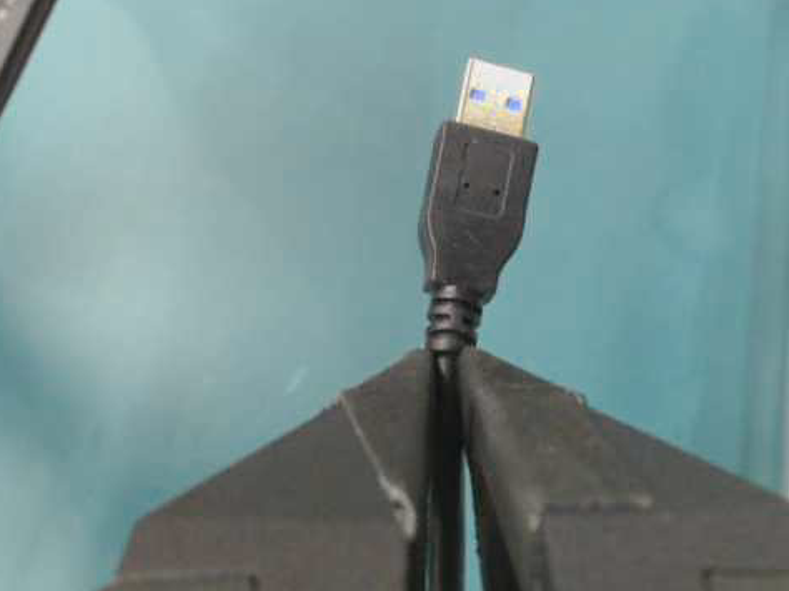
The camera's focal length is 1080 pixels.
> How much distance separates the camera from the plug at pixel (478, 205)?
Roughly 16.1 centimeters.
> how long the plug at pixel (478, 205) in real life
Best guess, 4.6 centimeters.
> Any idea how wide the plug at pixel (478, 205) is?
Somewhere near 1.5 centimeters.
